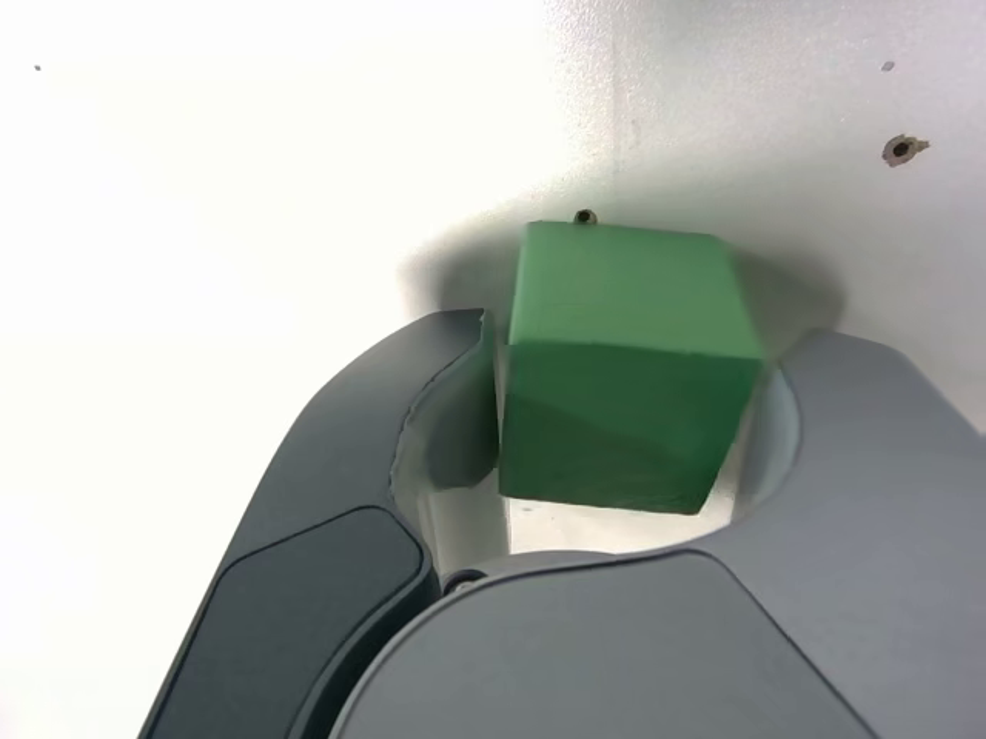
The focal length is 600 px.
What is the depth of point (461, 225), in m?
0.124
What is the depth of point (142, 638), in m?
0.272
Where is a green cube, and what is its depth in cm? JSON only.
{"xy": [635, 361], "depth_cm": 9.3}
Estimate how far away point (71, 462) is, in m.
0.192
